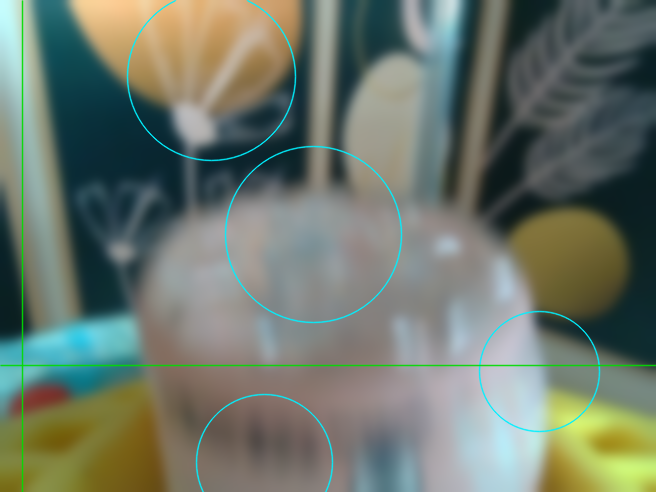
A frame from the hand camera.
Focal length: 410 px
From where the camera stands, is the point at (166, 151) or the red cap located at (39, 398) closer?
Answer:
red cap located at (39, 398)
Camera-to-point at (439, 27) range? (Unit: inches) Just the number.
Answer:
26.5
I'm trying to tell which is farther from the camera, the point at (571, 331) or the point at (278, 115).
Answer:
point at (571, 331)
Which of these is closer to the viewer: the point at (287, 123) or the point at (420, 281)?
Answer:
point at (420, 281)
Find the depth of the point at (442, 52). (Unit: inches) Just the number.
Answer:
27.0
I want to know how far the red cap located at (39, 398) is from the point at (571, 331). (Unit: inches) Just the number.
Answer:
27.2
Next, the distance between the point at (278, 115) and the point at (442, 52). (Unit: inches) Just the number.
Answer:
13.6
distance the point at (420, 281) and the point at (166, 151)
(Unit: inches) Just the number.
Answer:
16.9
